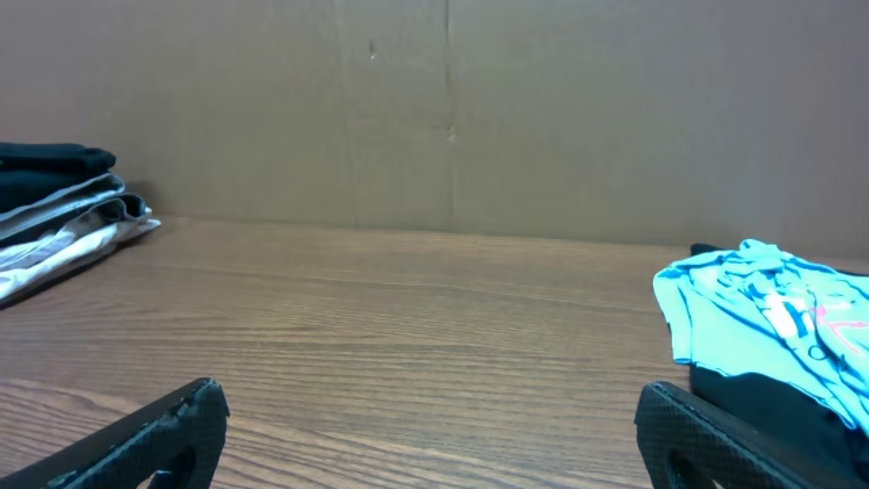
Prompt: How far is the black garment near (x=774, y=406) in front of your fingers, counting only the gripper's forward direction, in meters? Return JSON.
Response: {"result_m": 0.161}

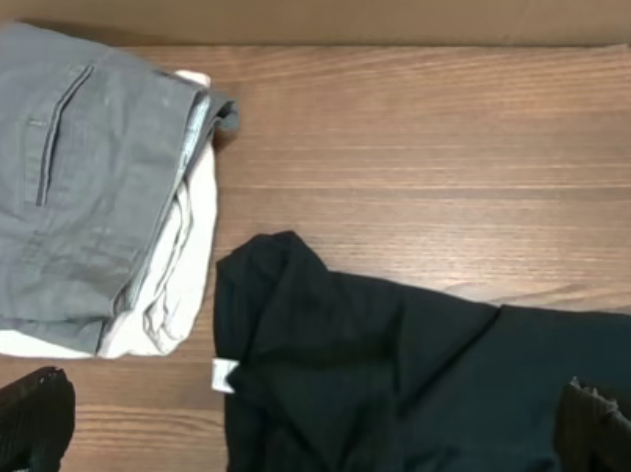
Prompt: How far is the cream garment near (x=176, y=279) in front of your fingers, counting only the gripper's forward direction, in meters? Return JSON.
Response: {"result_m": 0.319}

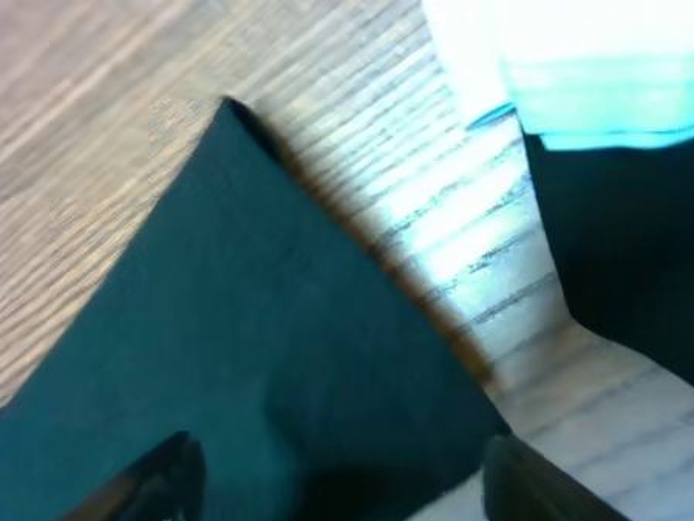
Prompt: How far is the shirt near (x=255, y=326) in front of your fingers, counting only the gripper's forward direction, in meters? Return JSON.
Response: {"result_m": 0.051}

